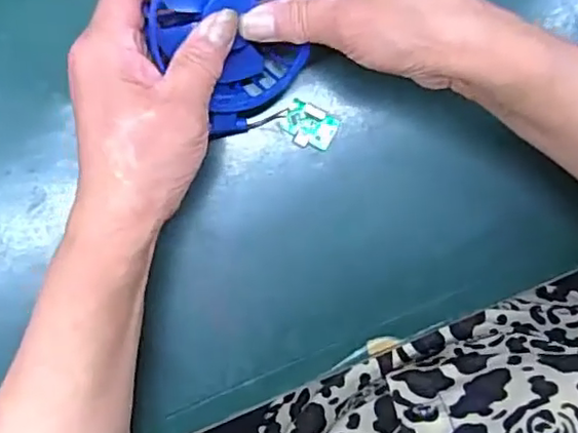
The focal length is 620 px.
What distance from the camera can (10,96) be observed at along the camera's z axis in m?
0.365

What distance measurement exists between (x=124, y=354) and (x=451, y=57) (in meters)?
0.221

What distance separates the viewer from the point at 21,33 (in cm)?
36.0

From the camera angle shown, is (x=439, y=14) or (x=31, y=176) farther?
(x=31, y=176)

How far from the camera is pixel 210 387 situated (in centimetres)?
37.3

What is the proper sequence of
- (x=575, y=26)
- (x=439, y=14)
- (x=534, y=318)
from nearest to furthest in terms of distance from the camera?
(x=439, y=14) → (x=575, y=26) → (x=534, y=318)

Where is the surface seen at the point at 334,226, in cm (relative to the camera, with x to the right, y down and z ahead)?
(2.8, 0.6, 37.7)

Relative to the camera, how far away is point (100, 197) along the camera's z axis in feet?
0.954

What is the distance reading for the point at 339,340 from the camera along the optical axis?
37.8 centimetres

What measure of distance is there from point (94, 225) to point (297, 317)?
13.9 centimetres

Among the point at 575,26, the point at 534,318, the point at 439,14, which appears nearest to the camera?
the point at 439,14

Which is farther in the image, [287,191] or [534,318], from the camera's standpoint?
[534,318]

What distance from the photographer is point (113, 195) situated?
0.946 feet

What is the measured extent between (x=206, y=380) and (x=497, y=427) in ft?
0.569

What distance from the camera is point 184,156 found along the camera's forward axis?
0.969 feet

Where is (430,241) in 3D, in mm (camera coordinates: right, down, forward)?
(89, 16, 386)

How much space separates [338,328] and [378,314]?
27mm

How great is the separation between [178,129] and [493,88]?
0.151 metres

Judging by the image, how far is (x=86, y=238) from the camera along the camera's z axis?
0.294 meters

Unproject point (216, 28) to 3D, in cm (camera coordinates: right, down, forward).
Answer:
(-3.6, -9.2, 30.7)

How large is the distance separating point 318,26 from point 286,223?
0.121 m

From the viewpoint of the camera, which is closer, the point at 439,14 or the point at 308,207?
the point at 439,14

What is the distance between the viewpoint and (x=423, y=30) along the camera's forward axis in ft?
0.936
